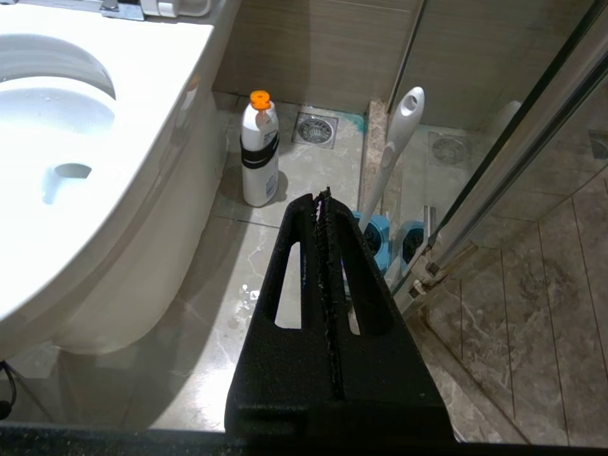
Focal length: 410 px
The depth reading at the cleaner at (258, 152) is 70.3 centimeters.
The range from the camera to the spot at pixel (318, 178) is 90.4 centimeters.
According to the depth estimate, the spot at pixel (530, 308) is 77.4 centimeters from the camera.
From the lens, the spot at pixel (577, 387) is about 71.2 centimeters away.
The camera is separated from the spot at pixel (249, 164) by 73.2 centimeters.
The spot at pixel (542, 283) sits 80.6 centimeters from the camera.
